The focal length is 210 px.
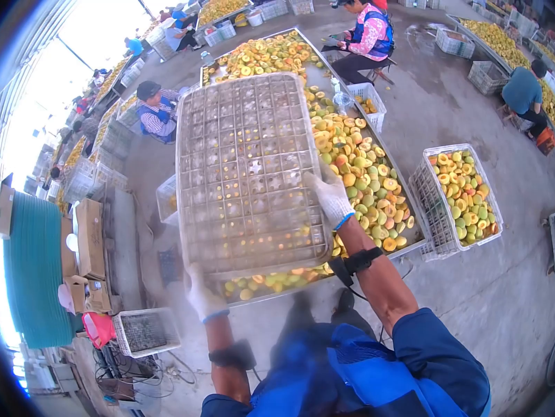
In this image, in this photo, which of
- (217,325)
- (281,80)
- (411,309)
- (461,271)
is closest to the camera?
(411,309)

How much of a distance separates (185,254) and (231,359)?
0.26 m

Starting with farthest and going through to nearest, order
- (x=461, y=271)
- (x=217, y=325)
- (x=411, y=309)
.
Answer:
(x=461, y=271) → (x=217, y=325) → (x=411, y=309)

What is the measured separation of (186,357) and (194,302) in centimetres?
168.3

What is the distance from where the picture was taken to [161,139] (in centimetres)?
193.8

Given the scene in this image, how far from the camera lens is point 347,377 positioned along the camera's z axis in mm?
186

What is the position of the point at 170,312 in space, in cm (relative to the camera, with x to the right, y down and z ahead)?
(-90.3, 83.5, 145.2)

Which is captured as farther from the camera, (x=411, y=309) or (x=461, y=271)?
(x=461, y=271)

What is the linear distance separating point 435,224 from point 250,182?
35.58 inches

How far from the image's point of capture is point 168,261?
138.3cm

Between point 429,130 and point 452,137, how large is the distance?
19.6 cm

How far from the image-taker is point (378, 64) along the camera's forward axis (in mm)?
1283

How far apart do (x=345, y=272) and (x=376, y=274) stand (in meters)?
0.07

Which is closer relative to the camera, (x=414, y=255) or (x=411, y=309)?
(x=411, y=309)

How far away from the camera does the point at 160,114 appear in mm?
1477

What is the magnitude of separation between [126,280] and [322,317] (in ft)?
6.70

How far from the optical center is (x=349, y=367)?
8.22 inches

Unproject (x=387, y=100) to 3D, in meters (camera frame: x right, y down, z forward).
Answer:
(0.874, -0.894, 1.417)

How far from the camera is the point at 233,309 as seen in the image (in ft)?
4.51

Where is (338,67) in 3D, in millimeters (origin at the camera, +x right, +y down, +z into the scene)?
(460, -1144, 1399)

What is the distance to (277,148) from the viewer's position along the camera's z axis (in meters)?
0.48

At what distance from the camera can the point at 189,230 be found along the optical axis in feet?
1.53

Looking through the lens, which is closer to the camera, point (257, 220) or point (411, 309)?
point (411, 309)
